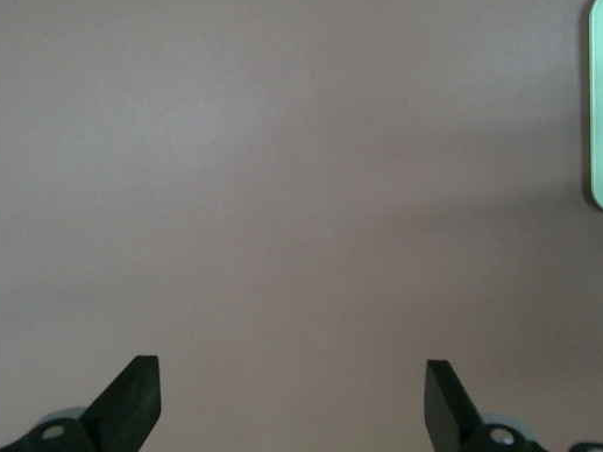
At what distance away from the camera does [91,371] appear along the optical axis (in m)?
0.646

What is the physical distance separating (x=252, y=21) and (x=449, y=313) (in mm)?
444

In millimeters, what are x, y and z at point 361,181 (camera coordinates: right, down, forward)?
(76, -56, 563)

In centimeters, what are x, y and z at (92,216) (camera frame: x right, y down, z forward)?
(-27.2, -1.3, 59.9)

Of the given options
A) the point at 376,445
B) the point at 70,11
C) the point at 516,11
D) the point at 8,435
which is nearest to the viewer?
the point at 516,11

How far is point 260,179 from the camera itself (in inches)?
22.54

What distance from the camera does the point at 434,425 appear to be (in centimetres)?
13.7

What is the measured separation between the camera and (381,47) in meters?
0.528

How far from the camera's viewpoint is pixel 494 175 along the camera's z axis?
54.9cm

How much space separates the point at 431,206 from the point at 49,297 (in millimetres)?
524

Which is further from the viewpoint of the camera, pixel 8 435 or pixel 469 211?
pixel 8 435

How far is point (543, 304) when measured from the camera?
1.892 feet

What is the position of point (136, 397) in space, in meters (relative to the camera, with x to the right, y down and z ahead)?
(-0.048, 0.051, 0.136)

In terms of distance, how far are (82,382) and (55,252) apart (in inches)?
7.49

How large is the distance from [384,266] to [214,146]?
0.265 metres

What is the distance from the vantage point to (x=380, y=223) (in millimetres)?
572

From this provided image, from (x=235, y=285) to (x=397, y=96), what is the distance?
31.8 cm

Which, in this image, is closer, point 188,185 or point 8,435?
point 188,185

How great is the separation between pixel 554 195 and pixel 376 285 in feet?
0.825

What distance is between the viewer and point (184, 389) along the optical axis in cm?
64.0

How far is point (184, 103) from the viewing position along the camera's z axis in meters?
0.560

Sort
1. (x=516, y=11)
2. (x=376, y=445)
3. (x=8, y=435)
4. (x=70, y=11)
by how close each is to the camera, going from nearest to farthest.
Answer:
(x=516, y=11)
(x=70, y=11)
(x=376, y=445)
(x=8, y=435)

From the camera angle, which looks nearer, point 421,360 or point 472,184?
point 472,184
